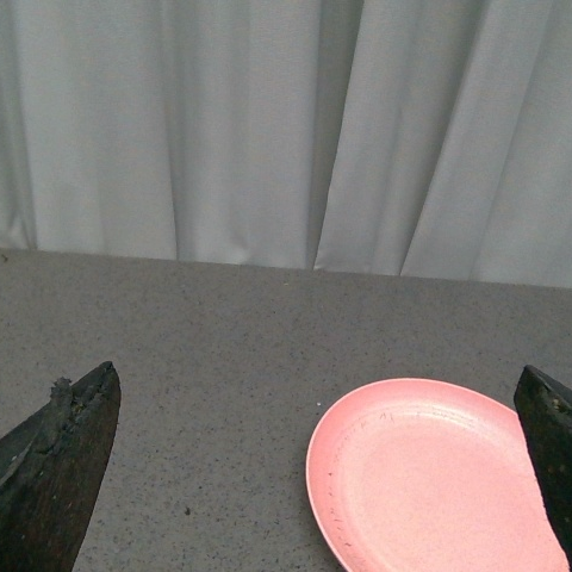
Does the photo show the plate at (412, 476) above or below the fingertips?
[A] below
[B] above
A
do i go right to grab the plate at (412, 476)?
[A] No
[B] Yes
B
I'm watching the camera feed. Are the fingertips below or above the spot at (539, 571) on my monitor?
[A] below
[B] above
B
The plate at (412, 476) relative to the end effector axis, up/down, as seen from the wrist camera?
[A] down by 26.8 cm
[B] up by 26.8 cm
A
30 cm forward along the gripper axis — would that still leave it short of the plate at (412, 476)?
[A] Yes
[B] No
B
